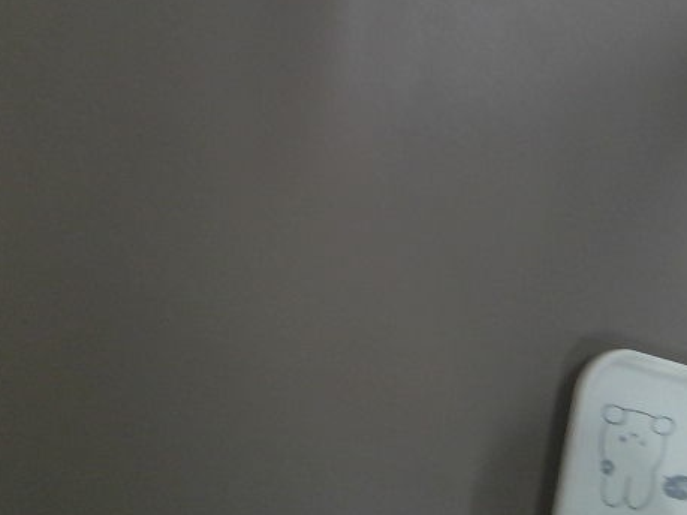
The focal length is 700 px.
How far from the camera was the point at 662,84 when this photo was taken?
1.508ft

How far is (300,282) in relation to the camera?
375mm

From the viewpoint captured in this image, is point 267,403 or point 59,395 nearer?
point 59,395

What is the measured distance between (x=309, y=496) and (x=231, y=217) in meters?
0.153

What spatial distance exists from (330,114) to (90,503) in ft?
0.764

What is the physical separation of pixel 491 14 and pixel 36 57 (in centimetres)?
25.6

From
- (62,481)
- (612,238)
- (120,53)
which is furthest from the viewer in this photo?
(612,238)

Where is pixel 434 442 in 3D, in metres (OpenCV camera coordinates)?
(0.052, 0.105, 0.392)

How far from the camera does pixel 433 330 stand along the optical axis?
0.397 m

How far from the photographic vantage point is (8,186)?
0.337 meters

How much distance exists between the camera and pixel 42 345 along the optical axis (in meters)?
0.336

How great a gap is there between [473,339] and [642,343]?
0.123 meters

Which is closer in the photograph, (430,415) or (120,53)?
(120,53)

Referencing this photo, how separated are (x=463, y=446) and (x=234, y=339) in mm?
147

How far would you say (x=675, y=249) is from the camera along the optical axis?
455 mm

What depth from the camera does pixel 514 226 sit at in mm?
418

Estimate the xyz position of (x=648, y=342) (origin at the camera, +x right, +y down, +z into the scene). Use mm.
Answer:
(198, 55, 443)

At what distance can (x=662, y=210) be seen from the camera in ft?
1.487

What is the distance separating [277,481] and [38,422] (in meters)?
0.120

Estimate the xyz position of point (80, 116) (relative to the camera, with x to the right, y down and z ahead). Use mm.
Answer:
(-129, -69, 349)

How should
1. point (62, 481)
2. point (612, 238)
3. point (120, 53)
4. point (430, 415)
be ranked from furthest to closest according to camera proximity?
point (612, 238), point (430, 415), point (120, 53), point (62, 481)

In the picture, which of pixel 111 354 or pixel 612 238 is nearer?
pixel 111 354

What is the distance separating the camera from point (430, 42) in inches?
16.12
